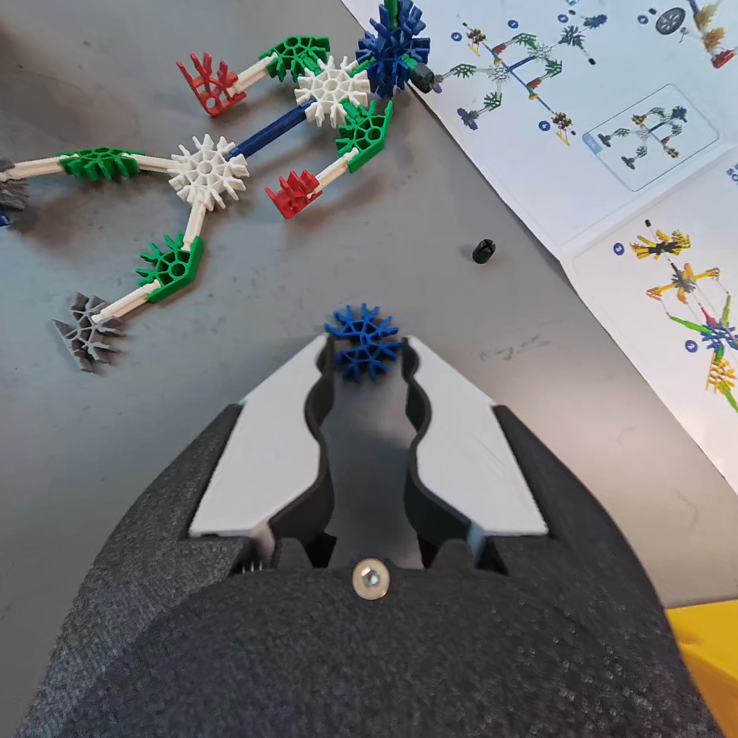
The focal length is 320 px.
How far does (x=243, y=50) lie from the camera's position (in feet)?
0.618

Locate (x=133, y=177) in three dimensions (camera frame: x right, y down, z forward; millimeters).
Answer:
(-122, -99, 169)

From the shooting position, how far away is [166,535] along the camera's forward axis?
2.42 inches

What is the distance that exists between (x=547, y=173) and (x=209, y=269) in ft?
0.623

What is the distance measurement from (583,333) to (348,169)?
144 mm

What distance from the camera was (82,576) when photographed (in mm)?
131

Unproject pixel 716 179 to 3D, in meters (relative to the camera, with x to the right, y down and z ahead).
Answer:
(0.200, -0.109, 0.186)

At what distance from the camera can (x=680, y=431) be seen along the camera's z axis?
15.6 centimetres

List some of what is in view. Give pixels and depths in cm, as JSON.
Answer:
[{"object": "small black cap", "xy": [483, 251], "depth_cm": 16.1}, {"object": "grey table", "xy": [111, 425], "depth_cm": 14.4}, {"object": "instruction sheet", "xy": [610, 113], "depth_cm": 19.2}, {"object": "blue snowflake connector", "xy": [363, 341], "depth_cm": 15.4}]

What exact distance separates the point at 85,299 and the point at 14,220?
58mm

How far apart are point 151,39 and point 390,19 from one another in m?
0.139

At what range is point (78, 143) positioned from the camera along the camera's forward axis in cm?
17.1

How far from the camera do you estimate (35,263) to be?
0.514 feet

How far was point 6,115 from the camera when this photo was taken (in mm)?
172

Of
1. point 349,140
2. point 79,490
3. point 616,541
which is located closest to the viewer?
point 616,541

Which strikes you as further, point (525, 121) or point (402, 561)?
point (525, 121)

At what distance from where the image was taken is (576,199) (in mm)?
179

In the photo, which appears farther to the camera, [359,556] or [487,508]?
[359,556]
